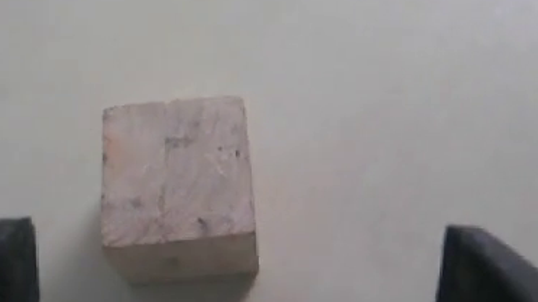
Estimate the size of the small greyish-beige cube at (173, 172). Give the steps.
Real size ≈ 5.0 cm
Edge pixels: (168, 102), (182, 279)
Size in pixels = sqrt((182 - 168)^2 + (279 - 102)^2) = 178 px
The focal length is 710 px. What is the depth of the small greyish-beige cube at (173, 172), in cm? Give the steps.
Distance from the camera = focal length * real size / size in pixels = 710 * 5.0 / 178 = 19.9 cm
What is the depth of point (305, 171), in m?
0.224
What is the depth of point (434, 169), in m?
0.222
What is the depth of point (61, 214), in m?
0.220
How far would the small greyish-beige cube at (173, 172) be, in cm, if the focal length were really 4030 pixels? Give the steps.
Distance from the camera = focal length * real size / size in pixels = 4030 * 5.0 / 178 = 113.2 cm
